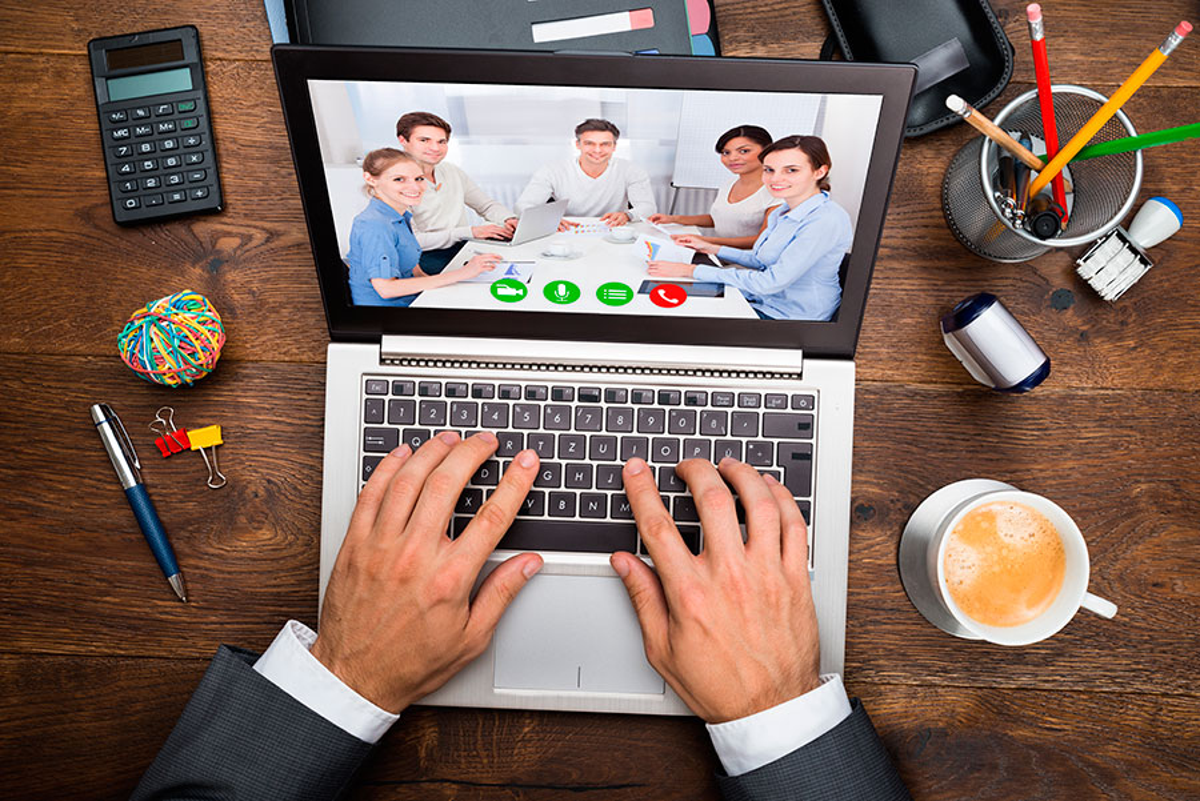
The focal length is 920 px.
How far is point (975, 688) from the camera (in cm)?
58.4
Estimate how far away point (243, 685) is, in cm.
52.8
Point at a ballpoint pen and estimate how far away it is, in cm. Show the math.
Pixel: (136, 492)
Edges: (99, 404), (184, 601)
Apparent span = sqrt((184 - 99)^2 + (601 - 404)^2) = 215 px
True span ≈ 13.5 cm
Distance from the camera = focal length * true span / apparent span = 920 * 13.5 / 215 = 57.8 cm
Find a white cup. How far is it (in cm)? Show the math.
Pixel: (934, 564)
Edges: (904, 535), (1115, 607)
Apparent span = sqrt((1115 - 904)^2 + (607 - 535)^2) = 223 px
True span ≈ 12.7 cm
Distance from the camera = focal length * true span / apparent span = 920 * 12.7 / 223 = 52.4 cm
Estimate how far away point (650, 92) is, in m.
0.492
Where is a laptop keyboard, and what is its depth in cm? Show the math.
Pixel: (596, 449)
Edges: (364, 437), (812, 457)
Apparent span = sqrt((812 - 364)^2 + (457 - 437)^2) = 448 px
True span ≈ 26.7 cm
Distance from the camera = focal length * true span / apparent span = 920 * 26.7 / 448 = 54.8 cm
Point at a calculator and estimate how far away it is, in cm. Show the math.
Pixel: (155, 124)
Edges: (142, 33), (168, 215)
Apparent span = sqrt((168 - 142)^2 + (215 - 33)^2) = 184 px
True span ≈ 11.7 cm
Distance from the camera = focal length * true span / apparent span = 920 * 11.7 / 184 = 58.5 cm
